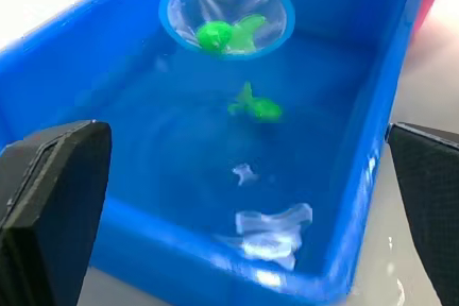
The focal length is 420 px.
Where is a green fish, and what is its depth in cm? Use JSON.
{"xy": [261, 108], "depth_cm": 26.6}
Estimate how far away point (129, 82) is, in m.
0.285
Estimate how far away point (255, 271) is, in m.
0.130
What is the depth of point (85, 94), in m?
0.265
